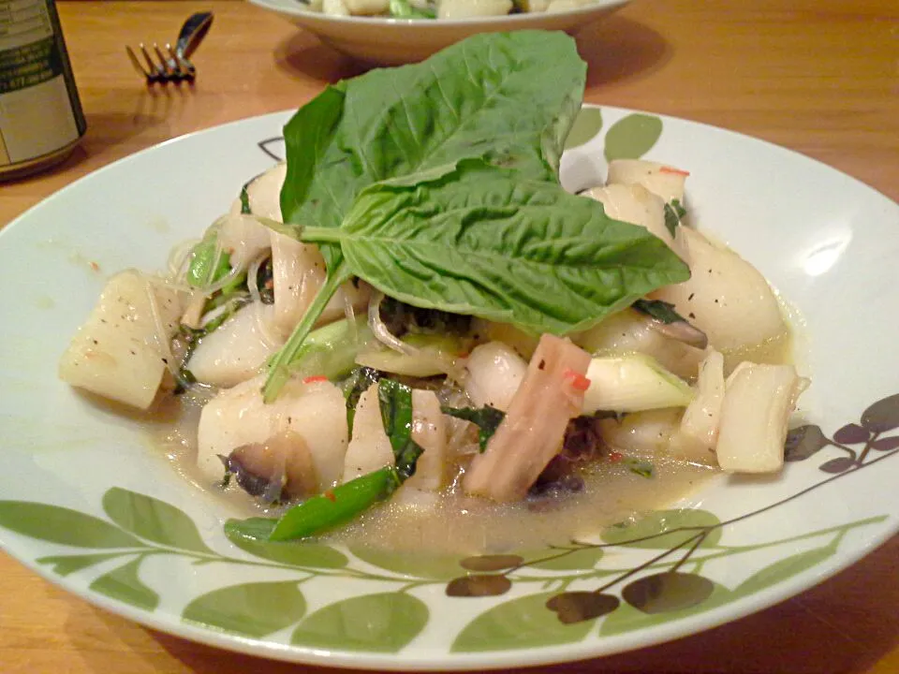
- Please estimate the real-world length of the large basil leaf at (x=500, y=250), taking its longest visible dimension.
- About 3.8 inches, I think.
- Planning a pinch grasp on the metal fork at (x=174, y=55): how wide is it?
- About 0.9 inches across.
- please estimate depth for the large basil leaf at (x=500, y=250)
- 11.8 inches from the camera.
- Can I get the width of the sliced mushroom at (x=274, y=468)?
- That'd be about 0.7 inches.
- For my lab report, what is the width of the scallop at (x=272, y=422)?
- Roughly 1.5 inches.
- how far away is the metal fork at (x=174, y=55) from the camera in this shot
- 23.6 inches from the camera.
- Find the distance between the scallop at (x=272, y=422) and the camera.
- I'd estimate 12.4 inches.
